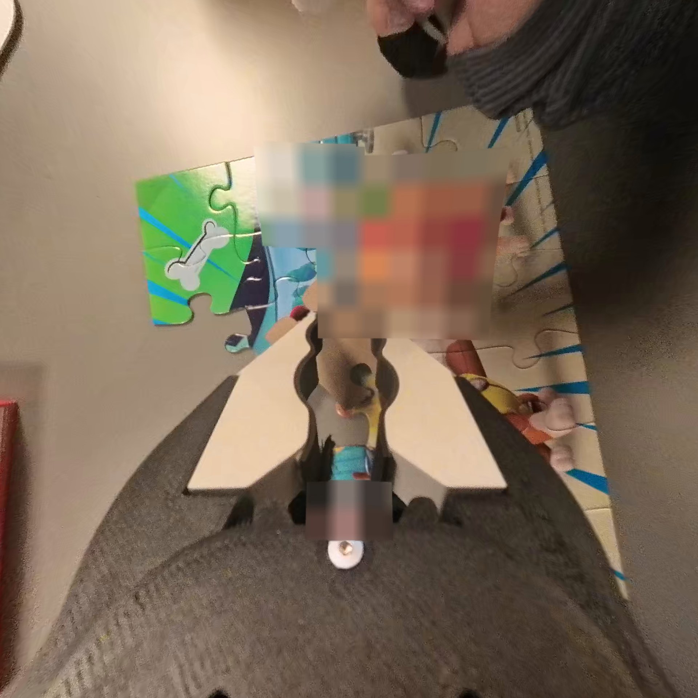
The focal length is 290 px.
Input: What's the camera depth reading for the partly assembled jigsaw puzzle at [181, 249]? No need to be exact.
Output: 0.18 m
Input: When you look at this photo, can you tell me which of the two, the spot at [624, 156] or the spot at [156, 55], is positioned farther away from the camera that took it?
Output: the spot at [156, 55]
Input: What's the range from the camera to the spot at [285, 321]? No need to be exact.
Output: 0.15 m
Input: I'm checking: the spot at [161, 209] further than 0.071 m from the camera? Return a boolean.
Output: true
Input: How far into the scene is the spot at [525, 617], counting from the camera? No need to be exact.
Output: 0.04 m
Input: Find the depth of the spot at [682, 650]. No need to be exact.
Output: 0.14 m
